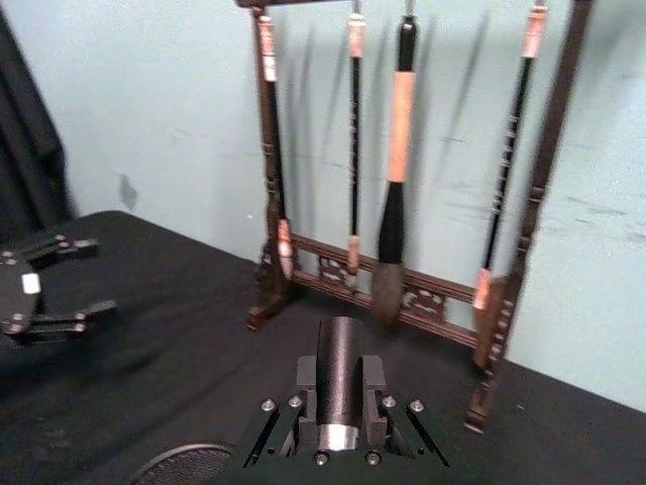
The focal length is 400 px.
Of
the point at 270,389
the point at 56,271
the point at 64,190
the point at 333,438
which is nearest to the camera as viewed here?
the point at 333,438

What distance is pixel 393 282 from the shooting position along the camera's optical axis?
1.145ft

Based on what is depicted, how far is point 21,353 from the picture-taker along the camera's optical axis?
0.445 m

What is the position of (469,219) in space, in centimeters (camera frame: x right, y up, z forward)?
(14.0, 2.2, 37.3)

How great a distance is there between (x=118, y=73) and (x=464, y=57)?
0.548 meters

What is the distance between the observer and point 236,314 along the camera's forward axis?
493mm

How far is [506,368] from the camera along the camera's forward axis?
1.310ft

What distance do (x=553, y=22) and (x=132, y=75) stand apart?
56.8 centimetres

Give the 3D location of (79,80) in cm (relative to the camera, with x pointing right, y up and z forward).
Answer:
(-43.3, 29.2, 70.6)

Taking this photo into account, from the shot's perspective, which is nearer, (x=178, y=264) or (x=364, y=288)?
(x=364, y=288)

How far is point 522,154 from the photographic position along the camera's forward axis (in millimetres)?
322

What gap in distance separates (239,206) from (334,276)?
0.219 m

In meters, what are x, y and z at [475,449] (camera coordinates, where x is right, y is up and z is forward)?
(0.128, -0.170, 0.324)

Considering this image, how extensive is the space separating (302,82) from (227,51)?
121 millimetres

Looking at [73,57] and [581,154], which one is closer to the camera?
[581,154]

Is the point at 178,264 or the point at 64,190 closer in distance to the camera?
the point at 178,264

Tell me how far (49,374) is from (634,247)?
0.555 metres

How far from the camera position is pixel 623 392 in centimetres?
35.1

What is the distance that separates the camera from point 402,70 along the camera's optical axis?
28.1 cm

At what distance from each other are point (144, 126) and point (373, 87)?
16.99 inches

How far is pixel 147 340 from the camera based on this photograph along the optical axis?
0.459 m

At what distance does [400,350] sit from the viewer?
428 mm

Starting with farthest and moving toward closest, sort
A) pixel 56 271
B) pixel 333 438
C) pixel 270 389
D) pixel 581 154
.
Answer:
1. pixel 56 271
2. pixel 270 389
3. pixel 581 154
4. pixel 333 438
